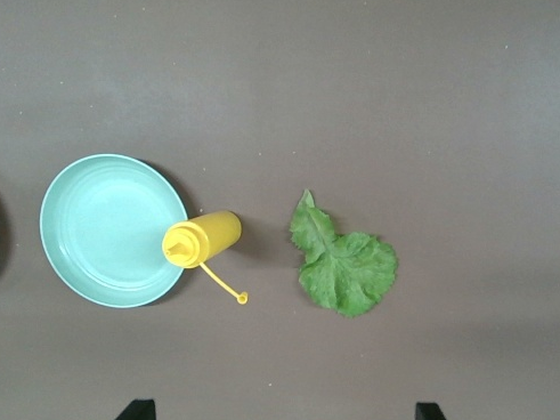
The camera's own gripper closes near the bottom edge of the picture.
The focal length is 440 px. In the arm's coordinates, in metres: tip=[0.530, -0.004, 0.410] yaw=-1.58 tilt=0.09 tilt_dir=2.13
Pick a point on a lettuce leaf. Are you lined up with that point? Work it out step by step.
Lettuce leaf: pixel (342, 264)
Spot straight below the gripper: (331, 246)
Error right in the picture: about 0.014 m
Error up in the picture: about -0.023 m
Picture right, in the arm's axes = (cos(yaw), sin(yaw)) = (cos(-1.58), sin(-1.58)) = (-0.009, -1.000)
Picture up, in the arm's axes = (-sin(yaw), cos(yaw)) = (1.000, -0.009)
Move = error right * picture right + error up * picture up = 0.014 * (-0.009, -1.000) + (-0.023) * (1.000, -0.009) = (-0.023, -0.014) m
Goal = tip + move = (0.530, -0.004) + (-0.023, -0.014) = (0.507, -0.018) m
Length of the move = sqrt((-0.023)^2 + (-0.014)^2) = 0.027 m
Lined up (within 0.02 m)? 0.027 >= 0.02, so no
